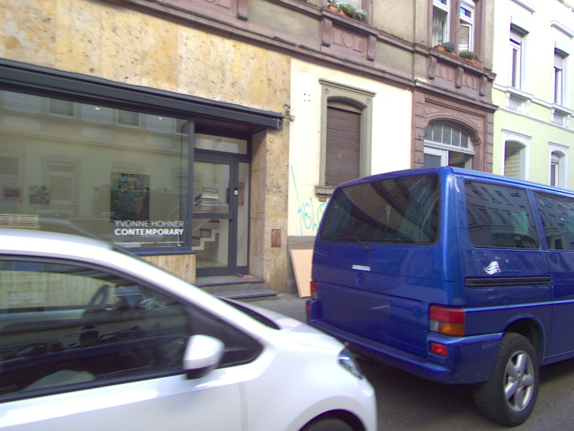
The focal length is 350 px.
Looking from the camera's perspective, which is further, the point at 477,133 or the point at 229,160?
the point at 477,133

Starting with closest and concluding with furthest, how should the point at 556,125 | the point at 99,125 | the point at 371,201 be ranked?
the point at 371,201
the point at 99,125
the point at 556,125

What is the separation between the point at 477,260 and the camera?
2.64m

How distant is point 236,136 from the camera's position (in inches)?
265

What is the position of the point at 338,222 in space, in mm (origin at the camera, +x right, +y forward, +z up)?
(492, 3465, -68)

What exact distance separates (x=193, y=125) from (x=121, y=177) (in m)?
4.70

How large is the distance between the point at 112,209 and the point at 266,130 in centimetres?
562

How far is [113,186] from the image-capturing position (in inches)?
377

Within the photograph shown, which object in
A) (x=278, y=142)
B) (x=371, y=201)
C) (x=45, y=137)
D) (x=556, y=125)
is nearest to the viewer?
(x=371, y=201)

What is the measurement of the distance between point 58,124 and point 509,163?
13.2 m

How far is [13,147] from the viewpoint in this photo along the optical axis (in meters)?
8.40

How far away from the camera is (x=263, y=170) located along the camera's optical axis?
625 centimetres

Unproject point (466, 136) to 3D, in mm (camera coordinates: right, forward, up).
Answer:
(4909, 10013, 2073)

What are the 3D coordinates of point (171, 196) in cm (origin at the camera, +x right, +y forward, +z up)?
(-348, 1050, 56)

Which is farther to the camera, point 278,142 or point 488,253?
point 278,142

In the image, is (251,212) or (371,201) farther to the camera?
(251,212)

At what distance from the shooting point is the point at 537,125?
11.8 meters

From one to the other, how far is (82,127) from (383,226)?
9.09 metres

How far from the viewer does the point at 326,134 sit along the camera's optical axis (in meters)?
7.22

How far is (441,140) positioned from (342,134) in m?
4.99

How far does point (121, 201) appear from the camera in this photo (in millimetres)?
9695

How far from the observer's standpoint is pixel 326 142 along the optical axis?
722 cm

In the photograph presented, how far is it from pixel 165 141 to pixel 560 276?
9749 millimetres
